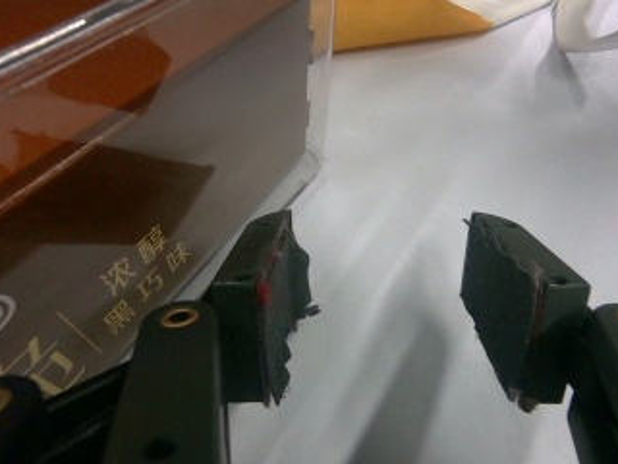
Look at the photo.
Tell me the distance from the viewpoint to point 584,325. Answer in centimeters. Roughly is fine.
Around 7 cm
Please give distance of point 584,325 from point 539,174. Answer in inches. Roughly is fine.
Around 4 in
